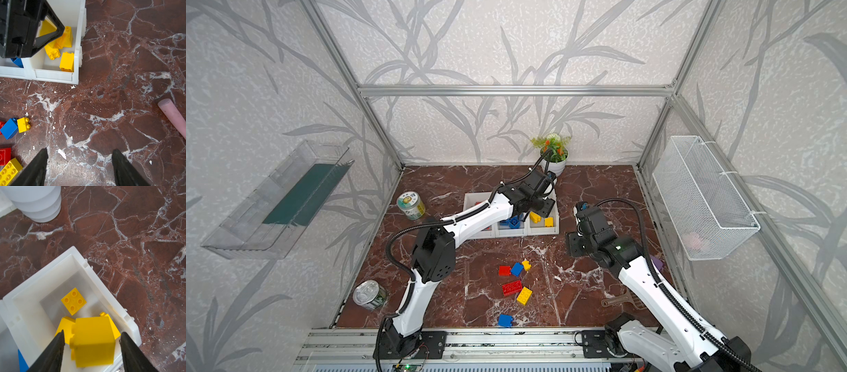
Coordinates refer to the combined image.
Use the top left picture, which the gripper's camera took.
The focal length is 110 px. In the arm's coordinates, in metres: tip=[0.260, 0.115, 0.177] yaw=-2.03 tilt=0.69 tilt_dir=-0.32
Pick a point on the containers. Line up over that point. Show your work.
Containers: at (53, 75)
Going straight down, the gripper lands at: (85, 131)
Offset right in the image ≈ -0.073 m
Offset up in the image ≈ 0.123 m
Image right, in the arm's axes = (cos(yaw), sin(yaw)) = (cos(-2.03), sin(-2.03)) = (-0.443, -0.896)
Image up, in the arm's axes = (-sin(yaw), cos(yaw)) = (0.896, -0.443)
Move = offset right * image right + offset up * image up = -0.073 * (-0.443, -0.896) + 0.123 * (0.896, -0.443) = (0.143, 0.011) m
Target = tip + move = (0.260, 0.115) + (0.143, 0.011) = (0.403, 0.126) m
Length of the move = sqrt(0.143^2 + 0.011^2) = 0.143 m
Lined up already (within 0.02 m)? 0.143 >= 0.02, so no
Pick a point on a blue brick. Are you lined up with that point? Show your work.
Blue brick: at (17, 62)
Going straight down, the gripper lands at: (85, 131)
Offset right in the image ≈ -0.170 m
Offset up in the image ≈ 0.164 m
Image right, in the arm's axes = (cos(yaw), sin(yaw)) = (cos(-2.03), sin(-2.03)) = (-0.443, -0.896)
Image up, in the arm's axes = (-sin(yaw), cos(yaw)) = (0.896, -0.443)
Move = offset right * image right + offset up * image up = -0.170 * (-0.443, -0.896) + 0.164 * (0.896, -0.443) = (0.222, 0.080) m
Target = tip + move = (0.260, 0.115) + (0.222, 0.080) = (0.482, 0.195) m
Length of the move = sqrt(0.222^2 + 0.080^2) = 0.236 m
Lined up (within 0.02 m)? 0.236 >= 0.02, so no
